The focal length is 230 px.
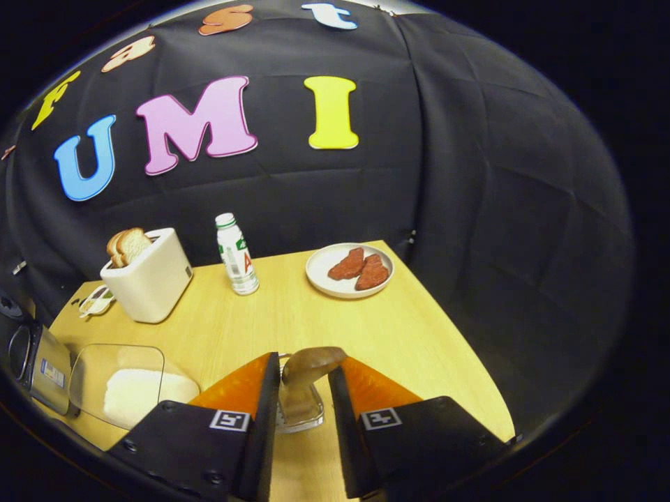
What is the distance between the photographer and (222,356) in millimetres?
310

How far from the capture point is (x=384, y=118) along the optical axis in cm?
65.0

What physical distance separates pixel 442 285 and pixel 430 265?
0.348ft

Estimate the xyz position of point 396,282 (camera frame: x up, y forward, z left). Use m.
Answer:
(-0.078, 0.480, -0.136)

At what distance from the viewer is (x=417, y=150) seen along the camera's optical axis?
749mm

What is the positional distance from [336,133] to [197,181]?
0.47 metres

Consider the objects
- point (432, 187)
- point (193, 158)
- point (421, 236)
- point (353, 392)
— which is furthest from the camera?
point (421, 236)

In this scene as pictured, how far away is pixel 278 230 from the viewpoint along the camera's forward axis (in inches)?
28.40

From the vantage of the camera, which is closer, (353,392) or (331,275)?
(353,392)

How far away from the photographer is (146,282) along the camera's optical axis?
12.97 inches

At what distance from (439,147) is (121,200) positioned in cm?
112.3

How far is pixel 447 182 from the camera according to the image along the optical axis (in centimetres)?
71.4

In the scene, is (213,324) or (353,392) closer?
(353,392)

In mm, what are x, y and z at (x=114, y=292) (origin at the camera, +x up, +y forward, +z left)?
(-98, 290, 458)

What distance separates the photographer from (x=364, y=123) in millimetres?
641

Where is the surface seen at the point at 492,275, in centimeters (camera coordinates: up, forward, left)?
(-9.2, 65.4, -56.9)

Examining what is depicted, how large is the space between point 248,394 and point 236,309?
0.40 metres

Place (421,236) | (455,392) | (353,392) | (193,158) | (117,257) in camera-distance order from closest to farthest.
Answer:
1. (353,392)
2. (455,392)
3. (117,257)
4. (193,158)
5. (421,236)

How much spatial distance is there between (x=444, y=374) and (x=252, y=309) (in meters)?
0.39

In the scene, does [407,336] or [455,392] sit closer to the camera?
[455,392]

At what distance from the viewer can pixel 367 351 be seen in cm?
32.5

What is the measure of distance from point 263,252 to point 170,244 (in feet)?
1.11

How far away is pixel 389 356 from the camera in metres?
0.31
